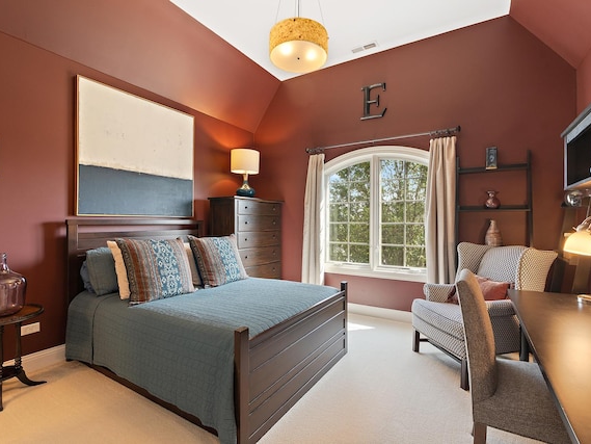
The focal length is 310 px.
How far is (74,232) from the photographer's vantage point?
113 inches

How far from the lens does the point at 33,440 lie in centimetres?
184

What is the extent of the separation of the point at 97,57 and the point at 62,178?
3.94ft

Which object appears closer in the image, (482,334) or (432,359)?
(482,334)

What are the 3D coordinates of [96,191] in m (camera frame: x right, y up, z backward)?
(-1.94, 0.29, -3.07)

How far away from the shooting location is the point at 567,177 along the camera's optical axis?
2100 millimetres

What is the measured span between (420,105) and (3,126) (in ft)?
13.7

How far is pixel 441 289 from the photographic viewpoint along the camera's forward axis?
2978mm

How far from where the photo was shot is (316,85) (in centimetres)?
453

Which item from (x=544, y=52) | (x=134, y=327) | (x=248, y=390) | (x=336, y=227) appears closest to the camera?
(x=248, y=390)

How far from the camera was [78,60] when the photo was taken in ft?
9.54

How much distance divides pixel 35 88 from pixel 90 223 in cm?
121

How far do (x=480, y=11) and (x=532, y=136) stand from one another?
1.44 m

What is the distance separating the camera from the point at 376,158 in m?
4.22

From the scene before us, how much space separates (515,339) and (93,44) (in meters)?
4.52

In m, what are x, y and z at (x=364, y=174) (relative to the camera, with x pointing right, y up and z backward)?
(0.99, 0.68, -4.37)

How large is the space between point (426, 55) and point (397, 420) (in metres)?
3.88

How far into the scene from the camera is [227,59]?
3.97 m

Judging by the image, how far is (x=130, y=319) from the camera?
2.26m

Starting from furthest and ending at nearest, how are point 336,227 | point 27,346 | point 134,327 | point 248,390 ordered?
point 336,227 → point 27,346 → point 134,327 → point 248,390

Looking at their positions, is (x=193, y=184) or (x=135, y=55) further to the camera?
(x=193, y=184)

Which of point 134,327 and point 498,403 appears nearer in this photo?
point 498,403

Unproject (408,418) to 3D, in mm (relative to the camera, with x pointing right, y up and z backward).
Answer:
(742, -1281, -1991)
